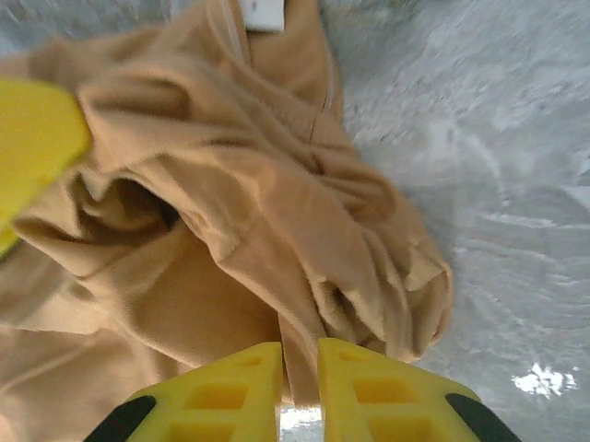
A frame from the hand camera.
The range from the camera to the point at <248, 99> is 12 cm.
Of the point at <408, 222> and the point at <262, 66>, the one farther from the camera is the point at <262, 66>.
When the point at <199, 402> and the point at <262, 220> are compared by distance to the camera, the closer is the point at <199, 402>.
